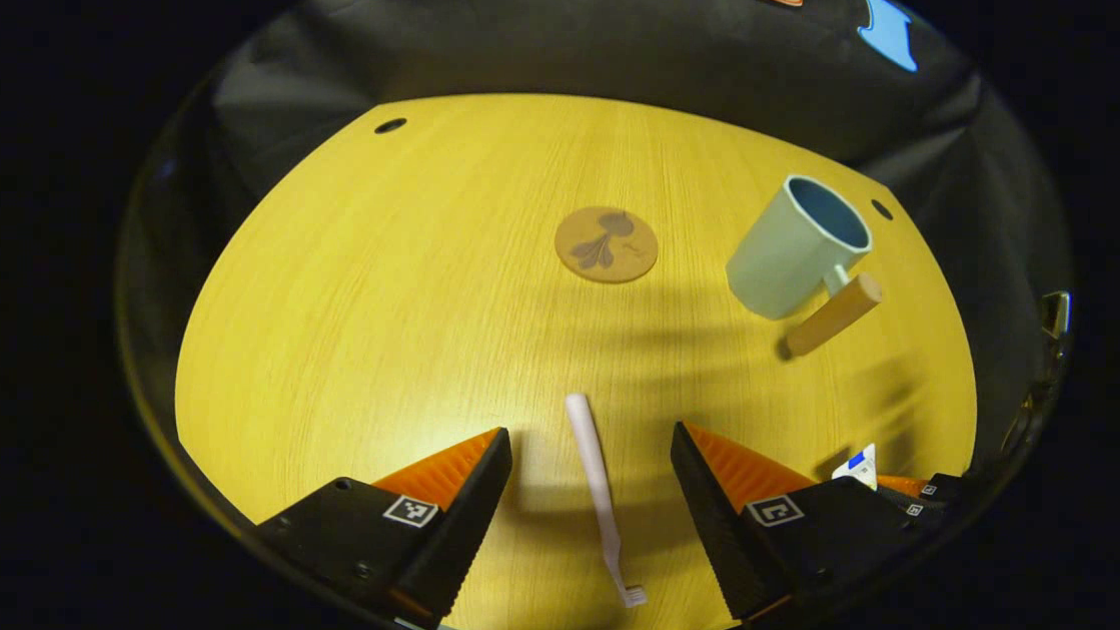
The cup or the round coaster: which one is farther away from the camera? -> the round coaster
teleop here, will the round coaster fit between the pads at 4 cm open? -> no
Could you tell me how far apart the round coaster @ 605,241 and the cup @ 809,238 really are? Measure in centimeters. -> roughly 16.3 cm
